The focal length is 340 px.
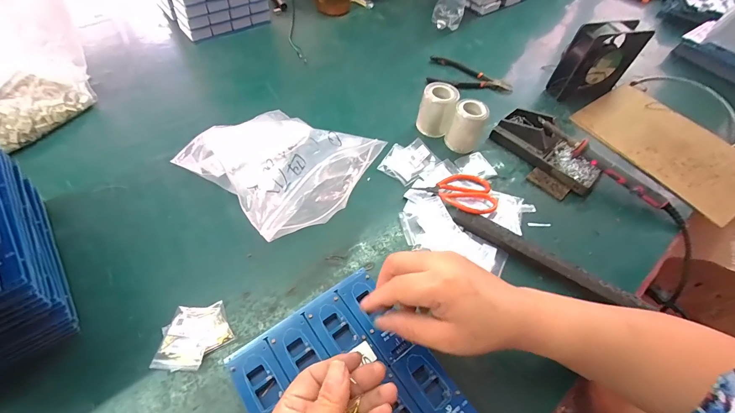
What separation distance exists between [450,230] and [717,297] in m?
1.233

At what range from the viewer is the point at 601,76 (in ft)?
1.920

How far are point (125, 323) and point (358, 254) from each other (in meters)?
0.246

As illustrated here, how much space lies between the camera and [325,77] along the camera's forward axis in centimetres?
59.5

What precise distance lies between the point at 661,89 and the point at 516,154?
0.462 meters

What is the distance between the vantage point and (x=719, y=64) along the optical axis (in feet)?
2.250

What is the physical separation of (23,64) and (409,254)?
0.590m

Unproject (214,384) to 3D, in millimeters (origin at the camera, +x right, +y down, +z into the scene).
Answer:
(-142, 166, 313)

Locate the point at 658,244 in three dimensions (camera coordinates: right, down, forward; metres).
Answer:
(0.382, 0.050, 0.442)

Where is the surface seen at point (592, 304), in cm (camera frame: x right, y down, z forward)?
(19.9, 8.7, 29.7)

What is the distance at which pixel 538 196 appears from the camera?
1.558ft

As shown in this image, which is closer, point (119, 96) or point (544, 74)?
point (119, 96)

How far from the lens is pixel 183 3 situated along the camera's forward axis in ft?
1.901

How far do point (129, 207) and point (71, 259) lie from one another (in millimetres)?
78

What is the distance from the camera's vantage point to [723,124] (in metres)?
0.644

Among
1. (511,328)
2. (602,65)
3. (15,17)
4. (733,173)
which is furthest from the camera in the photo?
(602,65)

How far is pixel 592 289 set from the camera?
0.378 m

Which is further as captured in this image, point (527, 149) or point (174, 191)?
point (527, 149)

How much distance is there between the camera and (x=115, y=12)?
65.1cm

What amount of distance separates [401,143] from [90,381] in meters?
0.447

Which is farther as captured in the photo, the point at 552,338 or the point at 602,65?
the point at 602,65

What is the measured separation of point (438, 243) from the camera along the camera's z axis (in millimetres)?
412

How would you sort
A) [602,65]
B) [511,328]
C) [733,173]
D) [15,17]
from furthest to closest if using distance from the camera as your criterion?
[602,65] > [733,173] > [15,17] > [511,328]
